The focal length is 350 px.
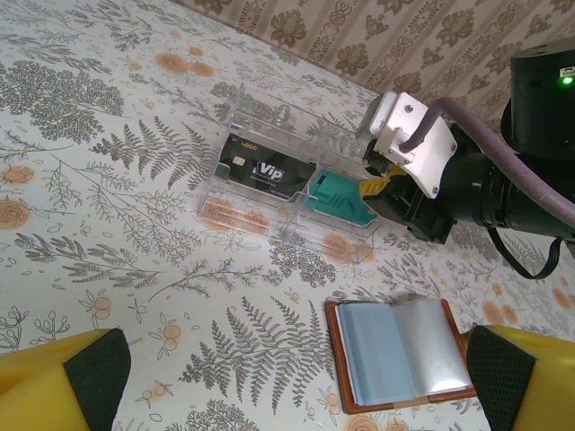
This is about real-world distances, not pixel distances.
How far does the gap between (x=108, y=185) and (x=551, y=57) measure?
1.136ft

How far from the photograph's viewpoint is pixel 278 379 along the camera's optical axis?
0.991ft

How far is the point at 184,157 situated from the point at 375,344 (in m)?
0.283

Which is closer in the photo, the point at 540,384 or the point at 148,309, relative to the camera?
the point at 540,384

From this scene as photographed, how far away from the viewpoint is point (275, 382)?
0.299 m

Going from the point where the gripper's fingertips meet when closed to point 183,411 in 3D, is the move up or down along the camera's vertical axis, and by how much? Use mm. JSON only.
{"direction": "down", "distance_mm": 110}

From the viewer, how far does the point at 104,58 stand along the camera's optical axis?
0.410 meters

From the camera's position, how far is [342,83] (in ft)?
2.162

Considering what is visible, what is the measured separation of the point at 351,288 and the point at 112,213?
0.258 m

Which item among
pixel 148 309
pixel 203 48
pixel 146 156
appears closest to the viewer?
pixel 148 309

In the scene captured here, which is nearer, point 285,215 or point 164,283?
point 164,283

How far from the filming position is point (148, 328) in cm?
27.6

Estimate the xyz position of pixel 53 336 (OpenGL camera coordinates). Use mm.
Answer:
(-168, -85, -245)

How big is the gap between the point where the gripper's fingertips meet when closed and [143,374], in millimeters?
215

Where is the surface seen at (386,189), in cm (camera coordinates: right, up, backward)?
(8.5, 2.3, -30.9)

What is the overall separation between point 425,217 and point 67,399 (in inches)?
10.57

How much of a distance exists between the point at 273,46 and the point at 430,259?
44.3 centimetres

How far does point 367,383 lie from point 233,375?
0.127m

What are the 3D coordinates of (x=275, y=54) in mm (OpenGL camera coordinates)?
(-26, 280, -602)

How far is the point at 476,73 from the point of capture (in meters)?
0.728

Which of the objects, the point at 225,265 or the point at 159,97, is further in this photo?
the point at 159,97

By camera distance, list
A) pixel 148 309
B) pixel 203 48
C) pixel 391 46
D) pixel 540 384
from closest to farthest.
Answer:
1. pixel 540 384
2. pixel 148 309
3. pixel 203 48
4. pixel 391 46

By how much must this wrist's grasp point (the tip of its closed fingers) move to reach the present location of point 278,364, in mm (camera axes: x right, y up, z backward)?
(-13, -97, -216)

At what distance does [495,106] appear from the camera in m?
0.802

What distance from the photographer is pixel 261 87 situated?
20.81 inches

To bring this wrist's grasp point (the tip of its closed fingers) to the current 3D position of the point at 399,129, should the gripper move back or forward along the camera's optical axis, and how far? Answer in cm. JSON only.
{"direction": "forward", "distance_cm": 15.2}

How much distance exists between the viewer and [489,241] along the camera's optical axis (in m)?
0.593
